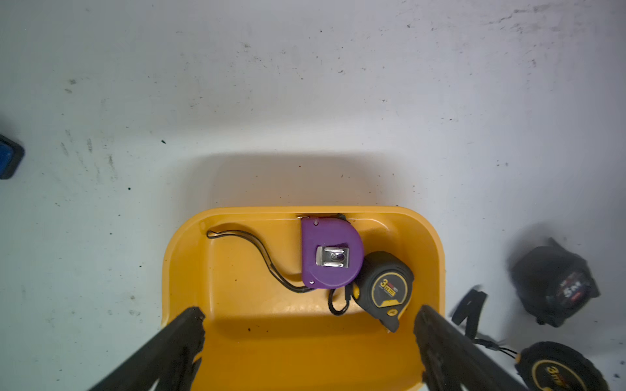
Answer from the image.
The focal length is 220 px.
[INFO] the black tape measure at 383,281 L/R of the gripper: right
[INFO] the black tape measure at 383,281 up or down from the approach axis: down
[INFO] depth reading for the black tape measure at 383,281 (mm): 223
